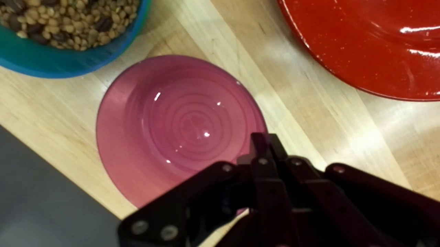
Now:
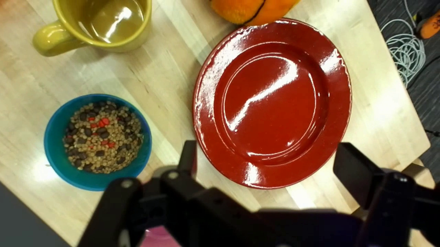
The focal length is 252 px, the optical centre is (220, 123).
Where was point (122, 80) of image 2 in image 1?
out of view
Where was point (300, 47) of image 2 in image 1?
out of view
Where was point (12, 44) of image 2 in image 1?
out of view
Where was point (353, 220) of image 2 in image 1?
on the gripper
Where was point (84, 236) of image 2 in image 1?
on the gripper
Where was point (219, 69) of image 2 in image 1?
out of view
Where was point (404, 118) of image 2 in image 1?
out of view
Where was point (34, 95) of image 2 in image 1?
out of view
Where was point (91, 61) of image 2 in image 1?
out of view
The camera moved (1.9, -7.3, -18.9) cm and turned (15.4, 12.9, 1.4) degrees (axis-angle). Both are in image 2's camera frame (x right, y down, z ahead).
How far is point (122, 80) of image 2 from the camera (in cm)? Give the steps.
In image 1: out of view, so can't triangulate
Depth ≈ 34.4 cm
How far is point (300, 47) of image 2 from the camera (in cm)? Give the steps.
In image 1: out of view, so can't triangulate
Depth ≈ 36.8 cm
